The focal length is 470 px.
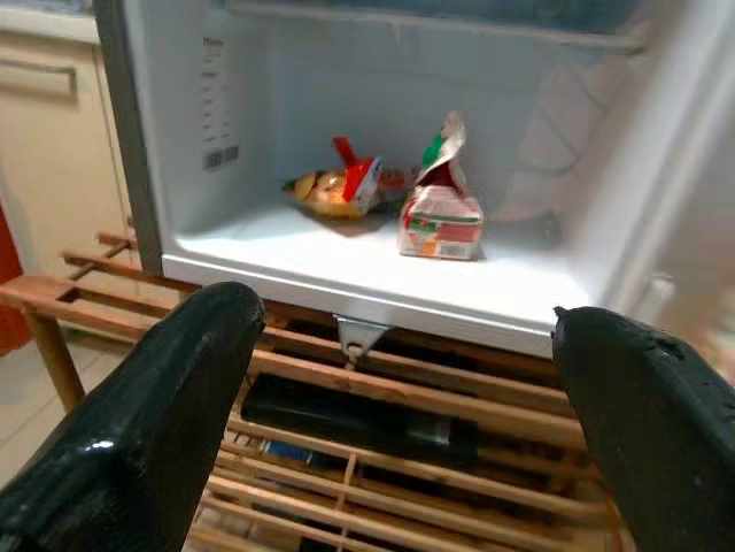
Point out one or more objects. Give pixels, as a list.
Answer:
- dark bottle (345,414)

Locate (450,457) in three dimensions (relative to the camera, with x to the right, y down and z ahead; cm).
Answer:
(8.1, 18.3, 45.6)

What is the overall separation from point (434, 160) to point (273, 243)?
0.517ft

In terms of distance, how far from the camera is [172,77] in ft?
1.212

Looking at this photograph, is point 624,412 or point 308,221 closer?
point 624,412

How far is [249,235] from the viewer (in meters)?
0.418

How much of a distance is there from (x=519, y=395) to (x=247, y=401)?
30.5 centimetres

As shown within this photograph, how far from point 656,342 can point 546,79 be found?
0.430m

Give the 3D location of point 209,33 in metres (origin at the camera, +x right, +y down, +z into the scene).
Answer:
(-0.139, -0.207, 0.401)

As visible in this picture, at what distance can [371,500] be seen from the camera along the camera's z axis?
0.461 meters

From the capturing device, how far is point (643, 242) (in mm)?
293

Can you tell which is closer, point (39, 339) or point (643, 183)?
point (643, 183)

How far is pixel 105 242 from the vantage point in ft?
1.543

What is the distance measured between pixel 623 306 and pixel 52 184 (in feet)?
3.400

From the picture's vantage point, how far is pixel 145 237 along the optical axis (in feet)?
1.297

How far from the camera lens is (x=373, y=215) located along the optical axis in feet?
1.512

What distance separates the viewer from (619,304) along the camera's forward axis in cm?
31.4

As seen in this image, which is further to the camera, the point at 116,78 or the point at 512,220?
the point at 512,220
